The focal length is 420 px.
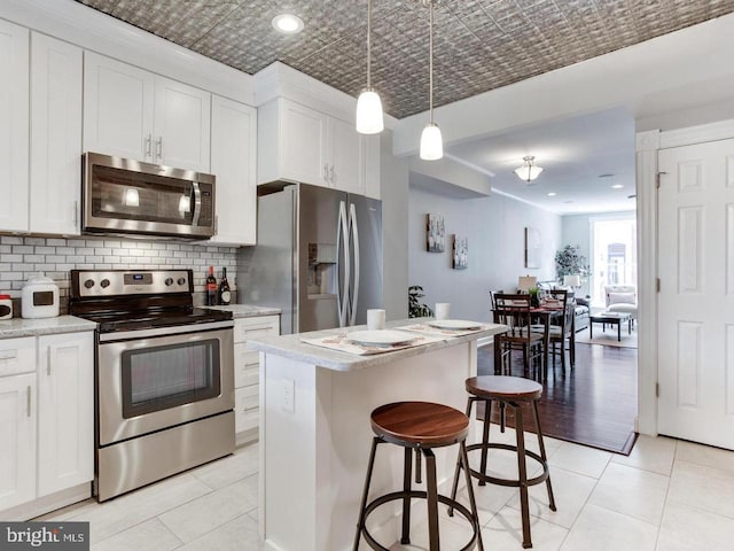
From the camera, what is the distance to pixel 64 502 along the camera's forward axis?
2.12 metres

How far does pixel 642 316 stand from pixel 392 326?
2152mm

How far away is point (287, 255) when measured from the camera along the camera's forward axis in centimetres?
305

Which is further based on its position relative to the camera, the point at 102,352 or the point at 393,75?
the point at 393,75

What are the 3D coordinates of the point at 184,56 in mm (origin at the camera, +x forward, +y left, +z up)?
(2764, 1206, 1440)

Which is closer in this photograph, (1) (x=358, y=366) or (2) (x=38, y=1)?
(1) (x=358, y=366)

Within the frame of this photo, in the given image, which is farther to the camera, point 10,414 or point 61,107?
point 61,107

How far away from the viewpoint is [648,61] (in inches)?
102

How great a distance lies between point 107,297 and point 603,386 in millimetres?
4651

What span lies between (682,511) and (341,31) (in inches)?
127

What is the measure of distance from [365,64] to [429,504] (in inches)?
109

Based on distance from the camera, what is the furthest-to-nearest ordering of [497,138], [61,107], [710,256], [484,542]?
[497,138] > [710,256] > [61,107] > [484,542]

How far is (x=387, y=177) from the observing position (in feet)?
13.0

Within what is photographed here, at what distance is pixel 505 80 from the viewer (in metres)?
3.16

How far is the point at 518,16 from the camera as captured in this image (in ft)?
7.82

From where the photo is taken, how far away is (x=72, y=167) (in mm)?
2367

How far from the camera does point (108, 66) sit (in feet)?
8.14

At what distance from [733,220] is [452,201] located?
380 centimetres

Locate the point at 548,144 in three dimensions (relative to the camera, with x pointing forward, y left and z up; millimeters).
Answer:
(4750, -2060, 1488)

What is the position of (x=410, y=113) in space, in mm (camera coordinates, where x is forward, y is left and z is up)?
(3814, -391, 1477)

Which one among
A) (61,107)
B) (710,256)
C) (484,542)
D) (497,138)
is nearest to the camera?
(484,542)

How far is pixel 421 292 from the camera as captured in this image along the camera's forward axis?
18.8ft

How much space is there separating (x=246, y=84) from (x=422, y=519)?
121 inches
